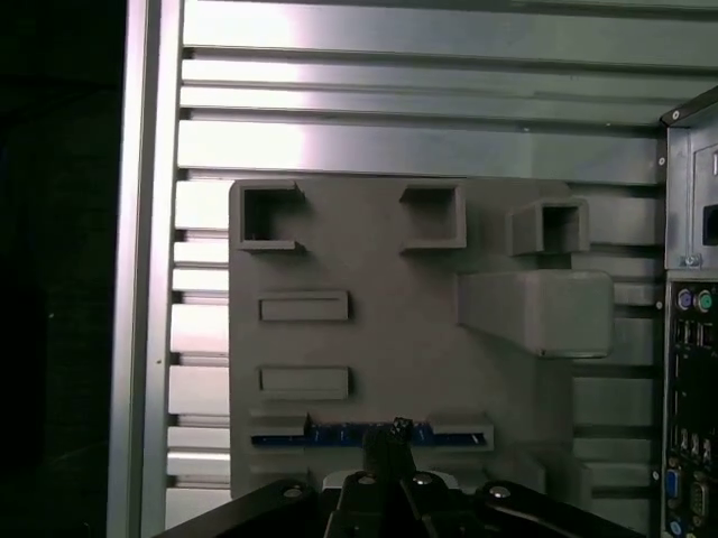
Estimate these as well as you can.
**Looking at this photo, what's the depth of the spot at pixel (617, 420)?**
Depth: 28.7 cm.

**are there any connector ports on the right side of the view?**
yes, there are

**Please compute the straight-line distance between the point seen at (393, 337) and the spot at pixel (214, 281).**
Looks like 11.9 cm.

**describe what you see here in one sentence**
a black gripper hovers over a grey board with raised holders and a thin blue part slotted in it, resting on a ridged metal surface next to what looks like the back of a computer.

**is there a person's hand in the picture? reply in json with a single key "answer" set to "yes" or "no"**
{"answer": "no"}

